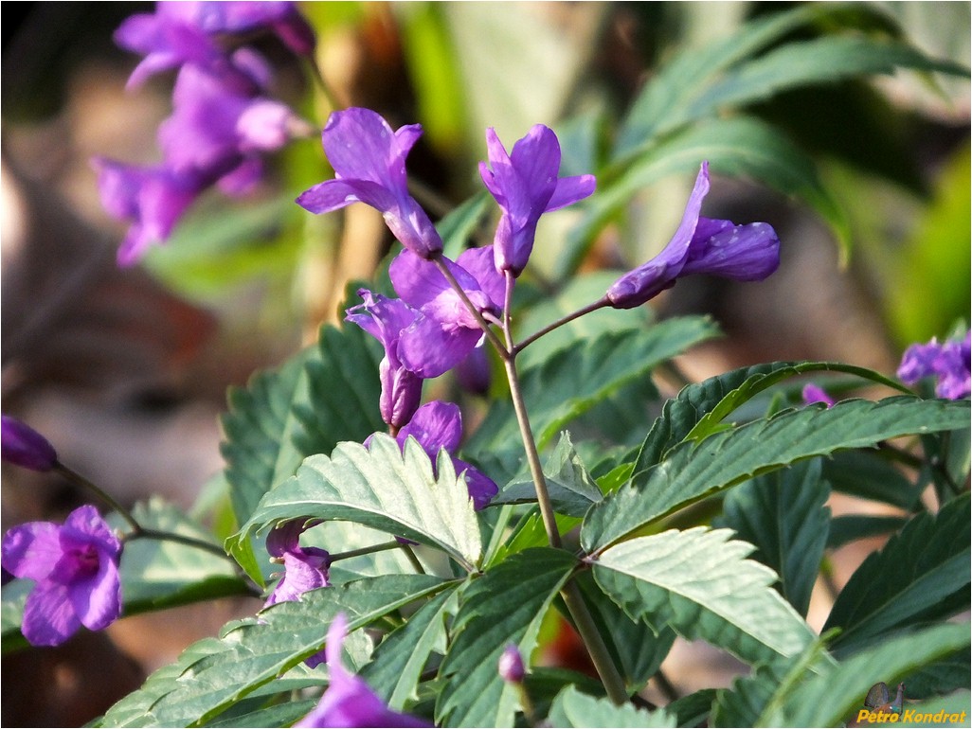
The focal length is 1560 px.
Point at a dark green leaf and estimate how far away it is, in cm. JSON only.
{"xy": [703, 593], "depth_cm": 16.2}
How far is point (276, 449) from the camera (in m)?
0.253
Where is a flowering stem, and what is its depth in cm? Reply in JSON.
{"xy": [472, 307], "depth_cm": 17.6}
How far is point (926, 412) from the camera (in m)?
0.167
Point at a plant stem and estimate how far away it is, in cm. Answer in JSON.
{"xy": [561, 323], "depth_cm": 17.0}
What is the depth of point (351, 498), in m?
0.180
